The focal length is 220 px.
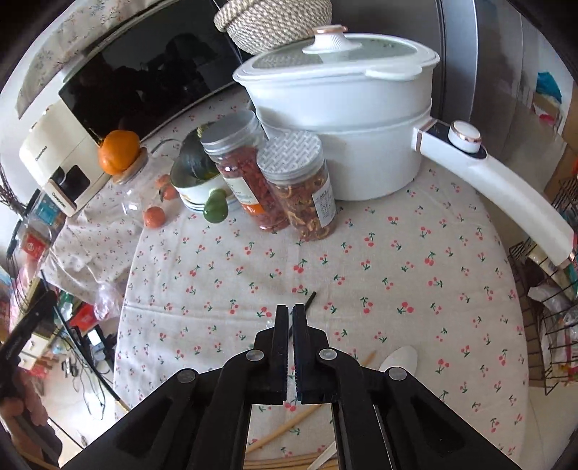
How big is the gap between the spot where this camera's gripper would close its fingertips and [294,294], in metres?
0.111

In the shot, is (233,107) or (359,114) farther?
(233,107)

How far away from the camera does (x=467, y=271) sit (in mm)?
193

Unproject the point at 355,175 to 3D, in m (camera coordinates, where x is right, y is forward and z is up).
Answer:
(0.068, 0.218, 0.083)

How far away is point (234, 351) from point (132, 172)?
0.310 metres

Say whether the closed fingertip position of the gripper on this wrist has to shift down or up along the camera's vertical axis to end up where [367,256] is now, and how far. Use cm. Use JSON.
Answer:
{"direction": "up", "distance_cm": 3.4}

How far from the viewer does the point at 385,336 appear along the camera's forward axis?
0.194 m

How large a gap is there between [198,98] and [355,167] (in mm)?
360

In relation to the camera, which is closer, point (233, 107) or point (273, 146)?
point (273, 146)

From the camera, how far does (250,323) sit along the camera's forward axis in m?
0.238

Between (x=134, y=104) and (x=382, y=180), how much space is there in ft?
1.479

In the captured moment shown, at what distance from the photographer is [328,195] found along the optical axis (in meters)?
0.209

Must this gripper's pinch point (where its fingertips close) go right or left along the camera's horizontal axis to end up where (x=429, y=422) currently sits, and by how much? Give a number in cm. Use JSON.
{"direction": "right", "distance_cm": 4.3}

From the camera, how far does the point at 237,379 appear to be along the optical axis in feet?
0.208

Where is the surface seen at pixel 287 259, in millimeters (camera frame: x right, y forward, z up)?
(-5, 262, -6)

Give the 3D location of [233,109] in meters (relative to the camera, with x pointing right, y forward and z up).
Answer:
(-0.130, 0.415, 0.330)

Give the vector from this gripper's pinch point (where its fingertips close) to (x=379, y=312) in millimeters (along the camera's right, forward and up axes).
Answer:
(87, 76, -21)

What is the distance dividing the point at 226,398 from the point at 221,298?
21.8 centimetres

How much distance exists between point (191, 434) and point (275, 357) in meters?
0.045

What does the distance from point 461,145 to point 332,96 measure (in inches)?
4.88

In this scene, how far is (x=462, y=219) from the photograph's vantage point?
0.717 ft

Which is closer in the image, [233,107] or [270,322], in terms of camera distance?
[270,322]

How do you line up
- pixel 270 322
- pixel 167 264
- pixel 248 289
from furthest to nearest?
pixel 167 264 → pixel 248 289 → pixel 270 322

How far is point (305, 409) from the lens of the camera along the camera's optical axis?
0.180 meters

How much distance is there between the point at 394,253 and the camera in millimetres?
229

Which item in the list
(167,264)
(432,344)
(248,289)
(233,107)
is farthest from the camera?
(233,107)

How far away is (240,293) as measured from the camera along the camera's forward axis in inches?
10.13
